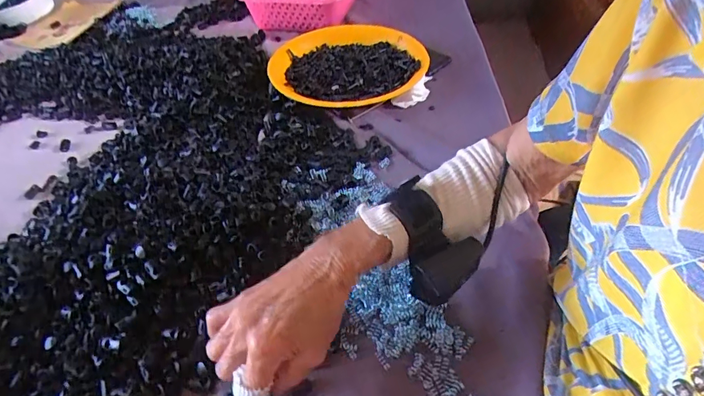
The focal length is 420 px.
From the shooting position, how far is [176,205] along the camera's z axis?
0.47 m

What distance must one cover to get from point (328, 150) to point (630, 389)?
0.41m

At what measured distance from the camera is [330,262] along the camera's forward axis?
0.31 meters

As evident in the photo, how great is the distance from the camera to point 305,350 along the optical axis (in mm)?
295

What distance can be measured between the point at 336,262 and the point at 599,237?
0.653 feet

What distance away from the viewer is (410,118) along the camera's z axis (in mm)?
615

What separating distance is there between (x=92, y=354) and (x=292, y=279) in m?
0.21

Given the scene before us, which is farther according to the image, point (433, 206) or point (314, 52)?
point (314, 52)

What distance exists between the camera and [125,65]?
28.26 inches

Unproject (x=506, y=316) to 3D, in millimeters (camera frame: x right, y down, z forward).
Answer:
(146, 112, 400)

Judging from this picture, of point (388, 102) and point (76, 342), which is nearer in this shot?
point (76, 342)

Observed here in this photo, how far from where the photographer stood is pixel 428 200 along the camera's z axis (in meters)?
0.36

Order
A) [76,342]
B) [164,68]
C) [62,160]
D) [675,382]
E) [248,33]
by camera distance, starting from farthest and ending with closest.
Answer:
[248,33] > [164,68] > [62,160] > [76,342] > [675,382]

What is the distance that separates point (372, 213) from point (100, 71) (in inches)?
24.01

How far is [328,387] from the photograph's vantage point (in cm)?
36.2

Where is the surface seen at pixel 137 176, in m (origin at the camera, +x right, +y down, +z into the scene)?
(-0.250, -0.026, 0.494)

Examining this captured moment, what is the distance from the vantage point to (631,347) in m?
0.28

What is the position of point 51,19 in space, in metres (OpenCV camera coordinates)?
(-0.673, -0.400, 0.948)

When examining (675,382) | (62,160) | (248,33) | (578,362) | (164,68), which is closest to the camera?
(675,382)

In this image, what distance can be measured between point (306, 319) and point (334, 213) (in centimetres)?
20.6

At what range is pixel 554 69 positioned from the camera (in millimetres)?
1710

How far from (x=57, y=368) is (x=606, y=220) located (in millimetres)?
465
